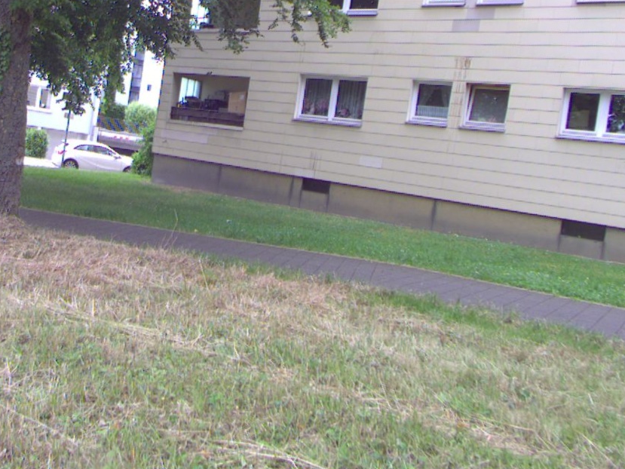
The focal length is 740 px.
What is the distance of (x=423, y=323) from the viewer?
6532 millimetres

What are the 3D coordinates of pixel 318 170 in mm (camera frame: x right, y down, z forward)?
(109, -1551, 19128)

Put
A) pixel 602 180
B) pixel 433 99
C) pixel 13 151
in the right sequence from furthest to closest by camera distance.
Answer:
pixel 433 99
pixel 602 180
pixel 13 151

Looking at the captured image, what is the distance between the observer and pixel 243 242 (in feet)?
36.6

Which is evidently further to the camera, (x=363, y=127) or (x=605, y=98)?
(x=363, y=127)

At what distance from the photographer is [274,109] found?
1981cm

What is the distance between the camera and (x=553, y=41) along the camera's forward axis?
1633cm

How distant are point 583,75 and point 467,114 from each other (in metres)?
2.43

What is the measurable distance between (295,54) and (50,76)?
251 inches

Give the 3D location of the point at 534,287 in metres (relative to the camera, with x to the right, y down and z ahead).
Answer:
(2.76, 0.62, 10.40)

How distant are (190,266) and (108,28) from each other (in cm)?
1233

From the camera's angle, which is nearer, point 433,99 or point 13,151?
point 13,151

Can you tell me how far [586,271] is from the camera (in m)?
13.8

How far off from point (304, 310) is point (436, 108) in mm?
12518

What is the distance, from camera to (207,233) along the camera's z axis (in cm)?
1157

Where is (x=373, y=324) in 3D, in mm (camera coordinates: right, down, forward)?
(452, 675, 6190)

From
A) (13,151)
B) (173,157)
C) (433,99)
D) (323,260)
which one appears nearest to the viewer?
(13,151)

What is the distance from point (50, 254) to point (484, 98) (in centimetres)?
1284

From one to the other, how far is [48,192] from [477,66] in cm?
972

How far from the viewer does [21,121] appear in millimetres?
7405

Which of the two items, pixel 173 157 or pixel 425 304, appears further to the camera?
pixel 173 157

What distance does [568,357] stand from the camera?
247 inches

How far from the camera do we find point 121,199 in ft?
51.3
